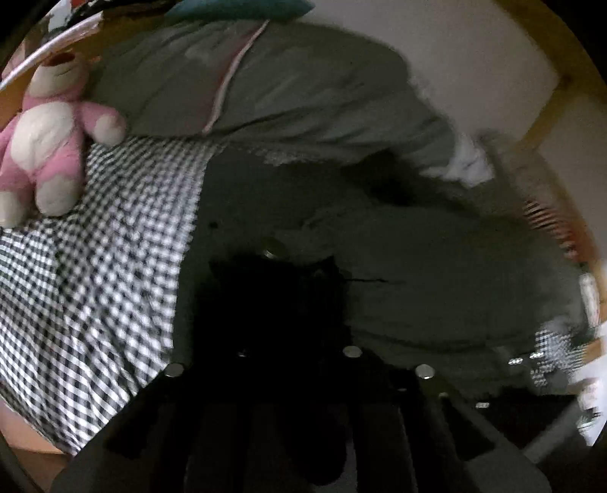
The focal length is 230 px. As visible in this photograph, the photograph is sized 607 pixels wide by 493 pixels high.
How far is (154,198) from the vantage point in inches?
9.67

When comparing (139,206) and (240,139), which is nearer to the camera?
(139,206)

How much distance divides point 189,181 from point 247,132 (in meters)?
0.118

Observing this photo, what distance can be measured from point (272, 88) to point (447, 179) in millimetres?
405

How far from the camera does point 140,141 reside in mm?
281

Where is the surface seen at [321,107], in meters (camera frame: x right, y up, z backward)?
(0.029, 0.229, -0.319)

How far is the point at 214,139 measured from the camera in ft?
1.035

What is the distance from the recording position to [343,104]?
32.3 cm

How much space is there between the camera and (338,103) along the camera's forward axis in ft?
1.054

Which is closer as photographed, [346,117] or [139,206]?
[139,206]

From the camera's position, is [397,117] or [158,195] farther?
[397,117]

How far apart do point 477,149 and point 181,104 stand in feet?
2.078

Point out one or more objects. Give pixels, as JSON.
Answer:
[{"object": "dark green coat", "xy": [436, 273]}, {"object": "pink plush bear", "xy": [49, 129]}, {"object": "pale wall", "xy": [474, 49]}]

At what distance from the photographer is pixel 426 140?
377 millimetres

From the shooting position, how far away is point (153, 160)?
27.3cm

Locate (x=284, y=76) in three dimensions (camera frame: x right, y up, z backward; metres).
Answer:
(-0.030, 0.294, -0.308)

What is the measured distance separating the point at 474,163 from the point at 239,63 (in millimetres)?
553

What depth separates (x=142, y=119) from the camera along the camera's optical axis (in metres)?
0.271
